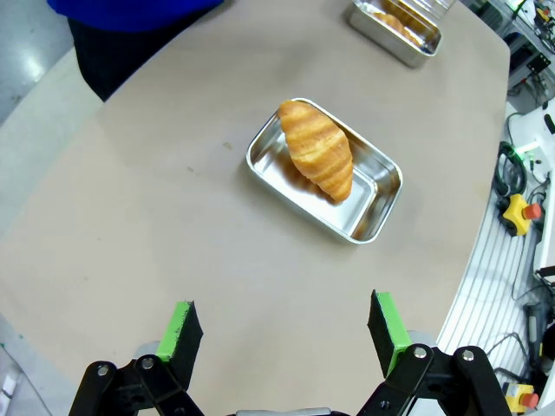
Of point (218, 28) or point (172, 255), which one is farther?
point (218, 28)

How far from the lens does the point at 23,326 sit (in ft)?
0.969

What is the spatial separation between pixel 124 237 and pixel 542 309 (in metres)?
0.927

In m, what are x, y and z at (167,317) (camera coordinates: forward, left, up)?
(0.343, 0.130, -0.124)

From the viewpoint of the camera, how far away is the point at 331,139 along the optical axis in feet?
1.172

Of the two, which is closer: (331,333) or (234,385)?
(234,385)

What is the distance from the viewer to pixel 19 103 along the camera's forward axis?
1204 mm

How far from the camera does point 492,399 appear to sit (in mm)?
65

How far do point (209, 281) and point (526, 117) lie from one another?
3.063 feet

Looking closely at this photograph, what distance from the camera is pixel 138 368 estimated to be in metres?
0.090

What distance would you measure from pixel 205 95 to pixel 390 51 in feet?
1.161

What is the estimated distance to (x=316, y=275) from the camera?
39.3 centimetres

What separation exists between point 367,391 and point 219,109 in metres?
0.438

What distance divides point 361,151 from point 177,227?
10.06 inches

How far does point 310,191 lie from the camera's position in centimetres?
41.8

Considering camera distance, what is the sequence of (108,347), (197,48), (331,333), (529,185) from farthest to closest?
1. (529,185)
2. (197,48)
3. (331,333)
4. (108,347)

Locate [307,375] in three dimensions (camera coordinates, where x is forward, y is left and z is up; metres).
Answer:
(0.360, -0.038, -0.205)

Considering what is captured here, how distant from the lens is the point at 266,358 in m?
0.356

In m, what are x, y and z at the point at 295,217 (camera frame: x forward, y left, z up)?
(0.405, -0.023, -0.006)

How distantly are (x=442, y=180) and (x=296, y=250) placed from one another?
0.282 m

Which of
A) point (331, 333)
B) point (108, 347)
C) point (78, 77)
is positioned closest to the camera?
point (108, 347)

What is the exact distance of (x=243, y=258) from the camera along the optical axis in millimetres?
379

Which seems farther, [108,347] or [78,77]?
[78,77]
